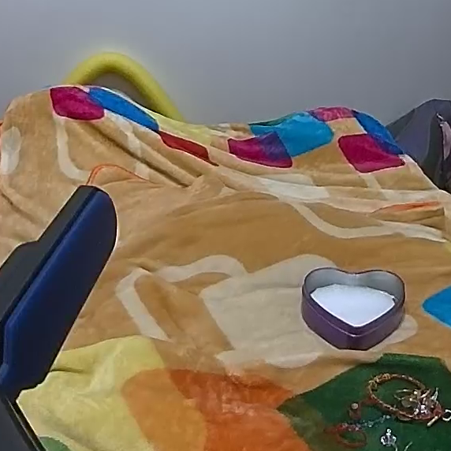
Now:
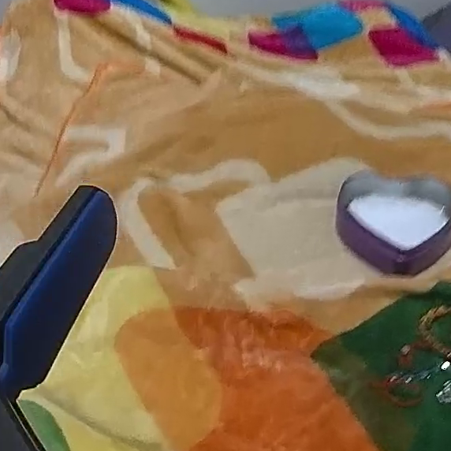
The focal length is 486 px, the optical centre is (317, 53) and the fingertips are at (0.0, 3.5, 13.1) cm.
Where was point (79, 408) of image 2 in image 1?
[92, 441]
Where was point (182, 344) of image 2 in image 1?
[175, 395]
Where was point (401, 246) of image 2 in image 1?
[354, 326]
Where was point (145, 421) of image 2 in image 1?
[146, 450]
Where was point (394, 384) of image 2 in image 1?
[345, 430]
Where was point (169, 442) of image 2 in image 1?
out of view
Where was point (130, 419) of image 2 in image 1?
[134, 448]
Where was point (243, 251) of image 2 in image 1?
[223, 329]
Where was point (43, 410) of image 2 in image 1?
[61, 444]
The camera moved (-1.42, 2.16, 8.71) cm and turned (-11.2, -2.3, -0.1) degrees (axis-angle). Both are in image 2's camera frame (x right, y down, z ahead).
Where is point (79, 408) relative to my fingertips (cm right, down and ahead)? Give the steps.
Same point in image 1: (92, 441)
Lens distortion: too large to triangulate
Estimated depth ≈ 17.6 cm
Right of the camera ≈ -12.2 cm
Down from the camera ≈ 18.1 cm
From the fingertips = (right, down, depth) - fingertips = (-12.2, 18.1, 17.6) - (0.0, 3.5, 13.1) = (-12.2, 14.6, 4.5) cm
Would the fingertips close on that exact spot? no
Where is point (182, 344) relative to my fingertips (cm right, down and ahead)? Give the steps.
Same point in image 1: (175, 395)
Lens distortion: too large to triangulate
Estimated depth ≈ 22.8 cm
Right of the camera ≈ -7.6 cm
Down from the camera ≈ 16.2 cm
From the fingertips = (right, down, depth) - fingertips = (-7.6, 16.2, 22.8) - (0.0, 3.5, 13.1) = (-7.6, 12.7, 9.7) cm
Would the fingertips close on that exact spot? no
